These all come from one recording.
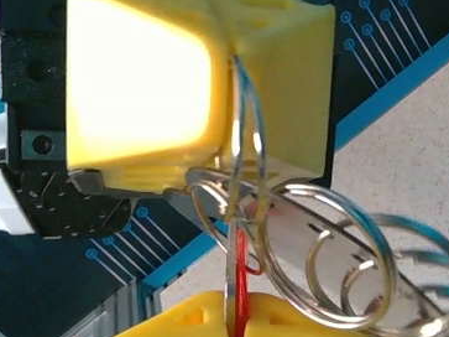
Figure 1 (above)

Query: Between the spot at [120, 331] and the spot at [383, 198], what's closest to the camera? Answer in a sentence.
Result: It looks like the spot at [383, 198] is nearer.
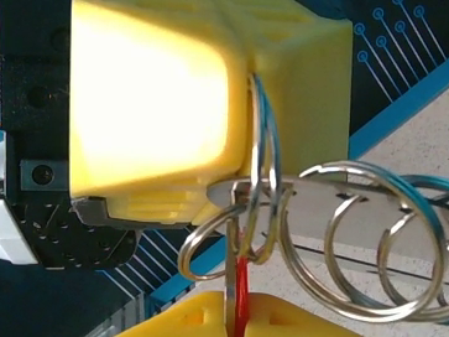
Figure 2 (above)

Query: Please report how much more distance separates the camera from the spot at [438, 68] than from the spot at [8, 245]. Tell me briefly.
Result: 50.7 centimeters farther.
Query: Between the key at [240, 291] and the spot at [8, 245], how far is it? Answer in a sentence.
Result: My estimate is 21.1 centimeters.
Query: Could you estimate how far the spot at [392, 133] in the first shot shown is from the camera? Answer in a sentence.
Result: It's roughly 67.6 centimeters from the lens.
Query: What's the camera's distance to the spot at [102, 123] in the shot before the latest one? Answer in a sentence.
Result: The camera is 7.8 centimeters from the spot at [102, 123] in the shot before the latest one.
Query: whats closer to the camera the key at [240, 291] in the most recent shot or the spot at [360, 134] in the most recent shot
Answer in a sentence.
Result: I'd say the key at [240, 291] in the most recent shot.
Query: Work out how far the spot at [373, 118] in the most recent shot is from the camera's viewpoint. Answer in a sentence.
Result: I'd estimate 78.2 centimeters.
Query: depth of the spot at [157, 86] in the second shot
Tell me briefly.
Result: About 6.7 centimeters from the camera.
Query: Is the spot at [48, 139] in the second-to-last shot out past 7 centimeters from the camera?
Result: yes
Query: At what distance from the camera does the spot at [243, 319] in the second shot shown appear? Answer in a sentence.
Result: It's roughly 8.0 centimeters from the lens.
